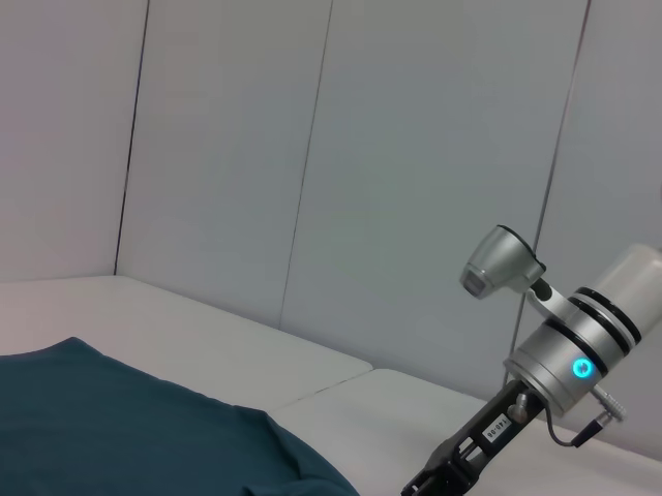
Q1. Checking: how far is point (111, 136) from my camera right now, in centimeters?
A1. Around 117.0cm.

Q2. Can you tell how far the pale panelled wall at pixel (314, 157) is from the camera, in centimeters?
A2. Around 102.5cm.

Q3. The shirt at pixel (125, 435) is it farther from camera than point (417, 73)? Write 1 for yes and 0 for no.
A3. 0

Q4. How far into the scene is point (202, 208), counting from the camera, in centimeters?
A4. Around 114.7cm.

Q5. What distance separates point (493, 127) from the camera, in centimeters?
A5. Around 87.3cm.

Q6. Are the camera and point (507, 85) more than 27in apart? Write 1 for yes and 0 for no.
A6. 1

